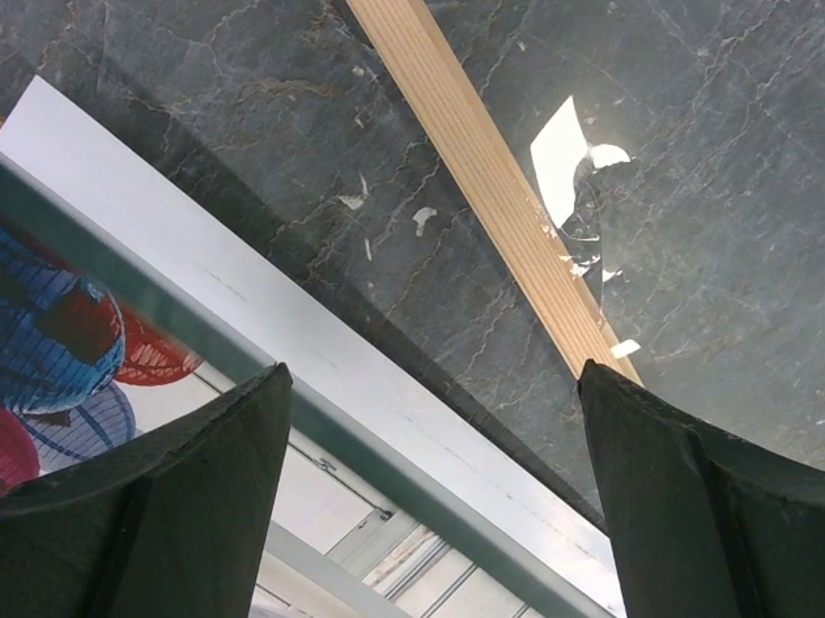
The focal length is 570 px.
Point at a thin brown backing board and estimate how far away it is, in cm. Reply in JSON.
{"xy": [417, 65], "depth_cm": 18.0}
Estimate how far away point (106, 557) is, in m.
0.07
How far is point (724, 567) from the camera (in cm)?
7.4
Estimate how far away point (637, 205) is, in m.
0.20
